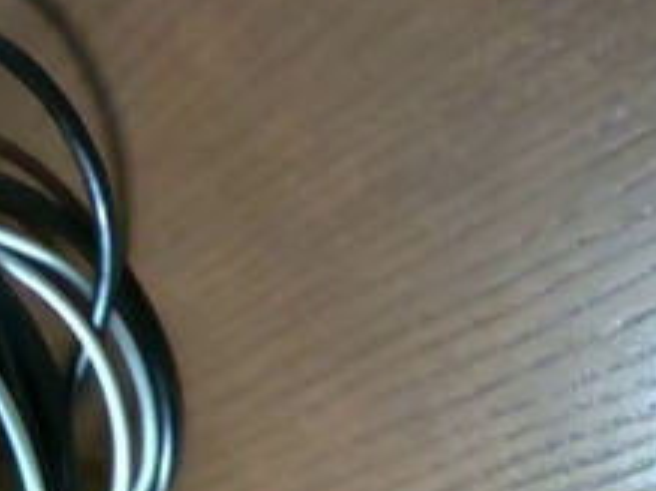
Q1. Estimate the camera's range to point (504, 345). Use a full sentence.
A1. Point (504, 345) has a depth from the camera of 17.5 cm.

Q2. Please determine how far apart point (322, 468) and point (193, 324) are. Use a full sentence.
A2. Measured point to point, point (322, 468) and point (193, 324) are 4.0 cm apart.

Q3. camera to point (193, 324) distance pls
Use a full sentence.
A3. From the viewpoint of this photo, point (193, 324) is 20.8 cm away.

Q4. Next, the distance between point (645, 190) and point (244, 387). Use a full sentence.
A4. The Euclidean distance from point (645, 190) to point (244, 387) measures 9.6 cm.

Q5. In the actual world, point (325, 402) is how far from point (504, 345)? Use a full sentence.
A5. Measured in 3D, the distance from point (325, 402) to point (504, 345) is 4.3 cm.

